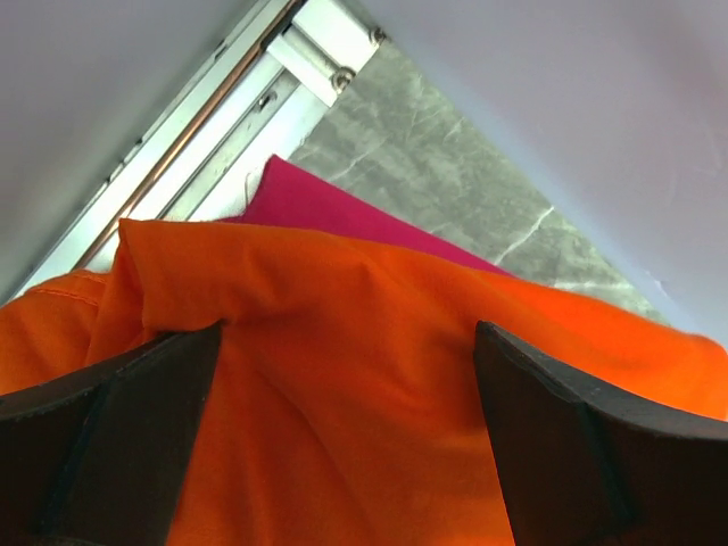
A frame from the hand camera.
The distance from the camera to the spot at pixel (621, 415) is 7.1 cm.
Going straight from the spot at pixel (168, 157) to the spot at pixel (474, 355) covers 15.1 cm.
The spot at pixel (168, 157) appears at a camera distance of 19.3 cm.
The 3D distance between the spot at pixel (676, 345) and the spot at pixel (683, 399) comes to 2.1 cm.
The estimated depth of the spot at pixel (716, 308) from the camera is 22.9 cm.
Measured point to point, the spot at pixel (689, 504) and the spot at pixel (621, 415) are 1.7 cm apart.
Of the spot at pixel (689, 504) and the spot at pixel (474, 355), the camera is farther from the spot at pixel (474, 355).
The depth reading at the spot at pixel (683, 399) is 16.2 cm.
